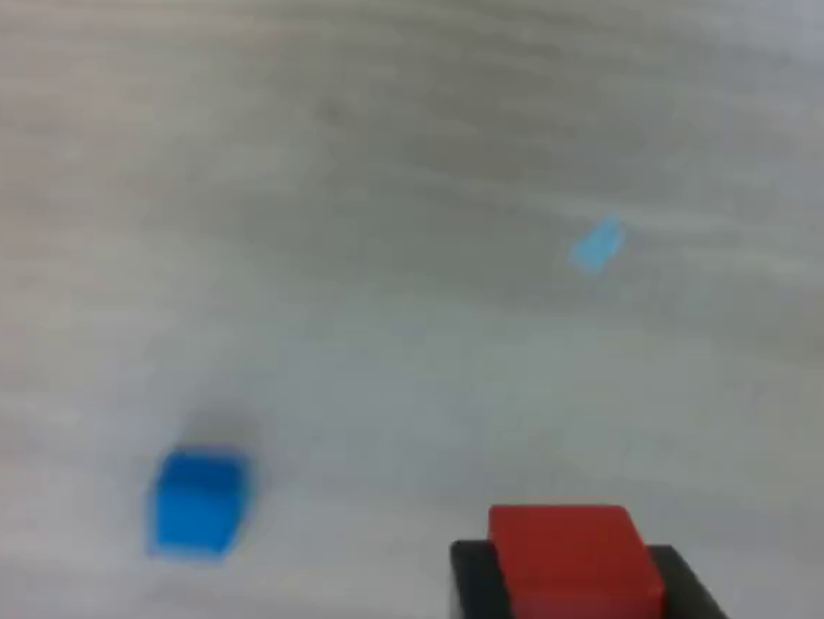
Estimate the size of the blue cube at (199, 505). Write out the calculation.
Actual size ≈ 3.5 cm
Edges: (196, 554), (204, 449)
Apparent size = √((204 − 196)² + (554 − 449)²) = 105 px
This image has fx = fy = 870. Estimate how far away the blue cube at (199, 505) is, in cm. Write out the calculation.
Depth = focal length × actual size ÷ apparent size = 870 × 3.5 ÷ 105 = 29.0 cm
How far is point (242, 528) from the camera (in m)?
0.317
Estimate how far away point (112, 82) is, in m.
0.249
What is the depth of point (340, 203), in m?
0.262
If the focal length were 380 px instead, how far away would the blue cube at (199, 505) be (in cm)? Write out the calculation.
Depth = focal length × actual size ÷ apparent size = 380 × 3.5 ÷ 105 = 12.7 cm
